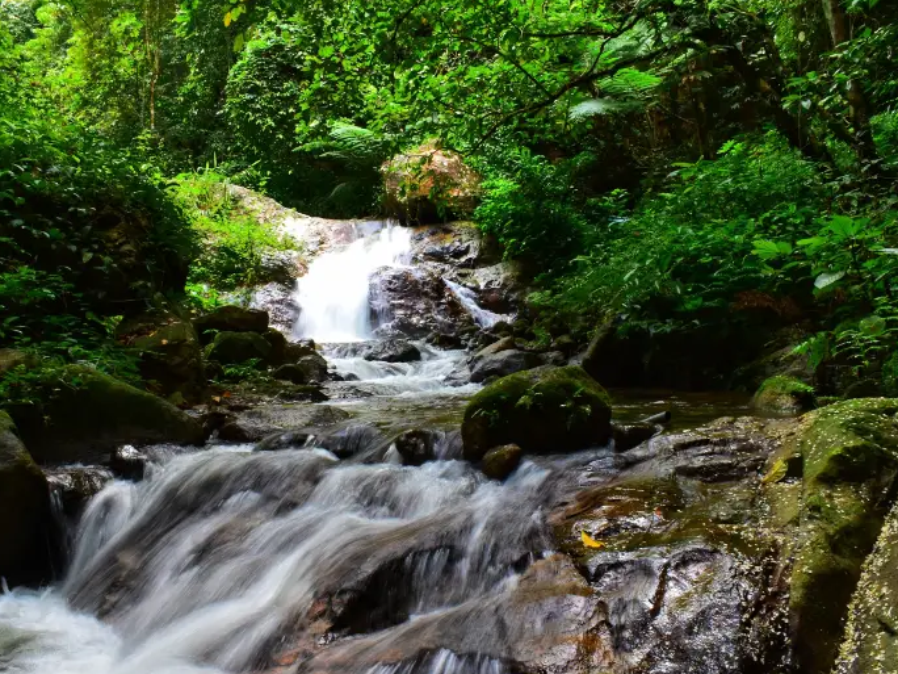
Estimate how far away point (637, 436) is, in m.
5.105
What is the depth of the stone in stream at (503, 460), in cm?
499.6
